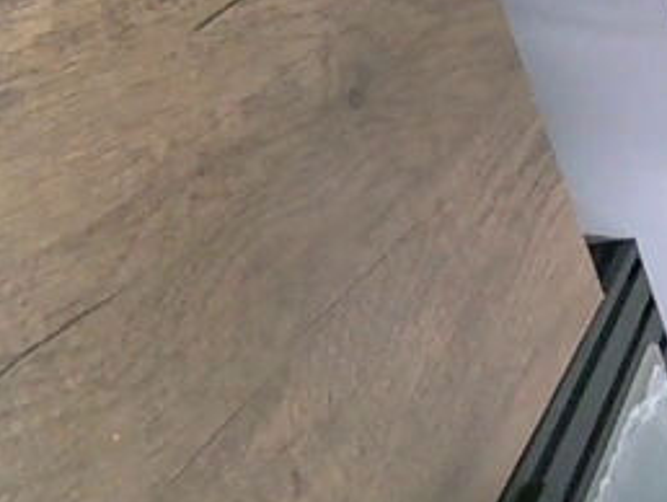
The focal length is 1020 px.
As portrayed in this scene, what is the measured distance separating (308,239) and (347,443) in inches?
3.06

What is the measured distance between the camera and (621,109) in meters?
0.598

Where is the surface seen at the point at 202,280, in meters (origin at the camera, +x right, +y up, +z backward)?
(-0.042, -0.009, -0.332)

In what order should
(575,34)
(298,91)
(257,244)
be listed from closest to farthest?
(257,244)
(298,91)
(575,34)

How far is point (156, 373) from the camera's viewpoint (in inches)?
12.27

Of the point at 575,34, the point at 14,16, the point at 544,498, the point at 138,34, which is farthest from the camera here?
the point at 575,34

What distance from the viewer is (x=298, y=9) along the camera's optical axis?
0.394m

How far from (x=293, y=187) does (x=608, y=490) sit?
11.33 inches

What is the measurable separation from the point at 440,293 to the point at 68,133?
0.204 meters

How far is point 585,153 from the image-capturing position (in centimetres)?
62.6

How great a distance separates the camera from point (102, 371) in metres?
0.296

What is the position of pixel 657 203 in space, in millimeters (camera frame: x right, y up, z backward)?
(203, 30, -622)

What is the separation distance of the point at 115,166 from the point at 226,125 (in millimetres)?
54

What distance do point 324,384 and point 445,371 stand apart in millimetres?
86

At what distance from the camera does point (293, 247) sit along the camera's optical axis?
1.219 ft

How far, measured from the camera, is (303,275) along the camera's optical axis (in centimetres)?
37.3

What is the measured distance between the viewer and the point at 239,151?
35.5 cm

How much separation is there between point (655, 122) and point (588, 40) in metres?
0.064

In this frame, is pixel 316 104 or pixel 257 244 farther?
pixel 316 104

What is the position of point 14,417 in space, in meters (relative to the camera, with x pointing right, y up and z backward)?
(-0.083, -0.043, -0.270)

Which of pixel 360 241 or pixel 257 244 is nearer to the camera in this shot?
pixel 257 244

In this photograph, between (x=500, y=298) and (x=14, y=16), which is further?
(x=500, y=298)

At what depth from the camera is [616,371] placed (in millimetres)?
593
